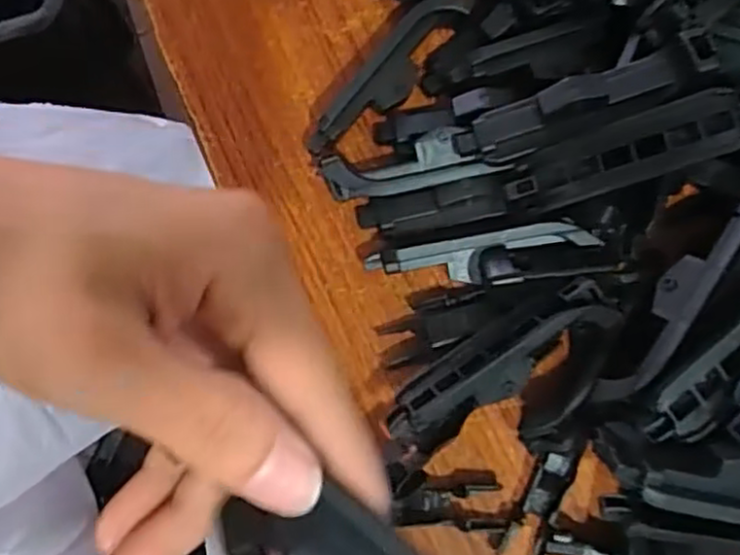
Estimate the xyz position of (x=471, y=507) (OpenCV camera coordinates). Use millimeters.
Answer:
(32, 72, 224)

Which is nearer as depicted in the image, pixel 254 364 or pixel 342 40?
pixel 254 364

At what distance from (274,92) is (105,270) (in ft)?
0.415

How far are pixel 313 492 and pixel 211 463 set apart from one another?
0.022 metres

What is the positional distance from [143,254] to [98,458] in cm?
34.8

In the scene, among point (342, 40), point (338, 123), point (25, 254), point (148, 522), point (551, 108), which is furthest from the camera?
point (342, 40)

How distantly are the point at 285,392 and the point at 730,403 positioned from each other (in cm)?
12.0

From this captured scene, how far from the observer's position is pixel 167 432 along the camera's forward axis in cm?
14.1

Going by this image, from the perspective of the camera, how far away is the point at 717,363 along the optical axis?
187 millimetres

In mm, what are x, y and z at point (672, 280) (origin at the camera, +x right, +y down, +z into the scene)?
(87, 1, 204)

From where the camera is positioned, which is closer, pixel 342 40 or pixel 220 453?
pixel 220 453

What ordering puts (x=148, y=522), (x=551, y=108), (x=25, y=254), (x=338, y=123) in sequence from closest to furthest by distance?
1. (x=25, y=254)
2. (x=148, y=522)
3. (x=551, y=108)
4. (x=338, y=123)

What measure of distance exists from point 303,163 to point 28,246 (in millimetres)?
119

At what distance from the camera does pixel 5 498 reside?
310 mm

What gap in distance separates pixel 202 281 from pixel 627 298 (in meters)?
0.133

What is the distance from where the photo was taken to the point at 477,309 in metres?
0.223

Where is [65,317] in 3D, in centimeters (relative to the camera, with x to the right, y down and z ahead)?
(-5.8, 0.8, 13.7)

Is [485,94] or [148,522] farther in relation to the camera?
[485,94]

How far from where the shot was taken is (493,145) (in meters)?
0.217

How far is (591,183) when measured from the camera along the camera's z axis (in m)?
0.209

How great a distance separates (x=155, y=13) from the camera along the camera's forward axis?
0.254 m

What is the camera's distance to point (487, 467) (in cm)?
22.7

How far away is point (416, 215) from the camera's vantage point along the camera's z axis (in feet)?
0.762
